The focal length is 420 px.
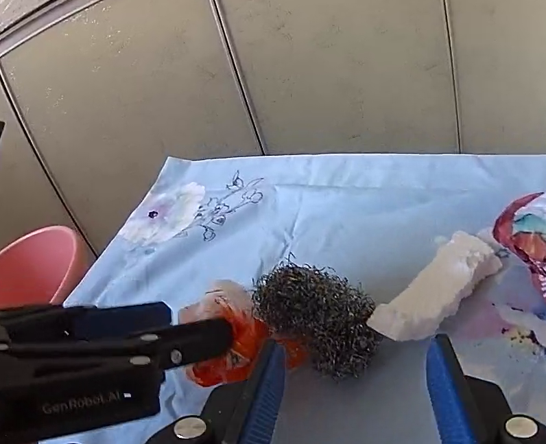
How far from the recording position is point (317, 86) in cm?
71.8

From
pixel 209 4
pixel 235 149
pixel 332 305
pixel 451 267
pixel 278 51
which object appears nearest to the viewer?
pixel 332 305

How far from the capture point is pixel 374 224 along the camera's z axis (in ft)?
0.94

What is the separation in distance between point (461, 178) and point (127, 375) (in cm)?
25.5

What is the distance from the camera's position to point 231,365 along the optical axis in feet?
0.64

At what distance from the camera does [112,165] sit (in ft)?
2.41

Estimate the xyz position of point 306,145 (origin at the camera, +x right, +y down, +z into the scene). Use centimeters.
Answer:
(6.1, -14.1, 77.7)

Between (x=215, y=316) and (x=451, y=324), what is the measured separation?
124mm

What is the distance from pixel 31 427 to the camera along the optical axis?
10.1 cm

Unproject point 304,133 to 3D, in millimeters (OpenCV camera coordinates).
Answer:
(54, -162, 763)

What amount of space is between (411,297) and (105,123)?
0.65m

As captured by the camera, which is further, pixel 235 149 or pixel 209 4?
pixel 235 149

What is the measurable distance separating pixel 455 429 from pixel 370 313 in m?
0.12

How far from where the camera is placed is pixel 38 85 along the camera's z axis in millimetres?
630

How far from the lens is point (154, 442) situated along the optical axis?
2.93 inches

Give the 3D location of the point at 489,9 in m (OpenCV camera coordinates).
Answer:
(0.395, -0.419, 0.663)

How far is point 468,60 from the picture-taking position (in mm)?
721

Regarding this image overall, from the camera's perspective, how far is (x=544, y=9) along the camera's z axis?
66.5cm

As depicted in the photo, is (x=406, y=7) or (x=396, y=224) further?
(x=406, y=7)

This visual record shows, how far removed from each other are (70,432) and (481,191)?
0.907 ft

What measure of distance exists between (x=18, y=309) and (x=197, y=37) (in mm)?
570

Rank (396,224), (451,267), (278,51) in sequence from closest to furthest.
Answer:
1. (451,267)
2. (396,224)
3. (278,51)

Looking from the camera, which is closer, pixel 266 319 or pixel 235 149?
pixel 266 319
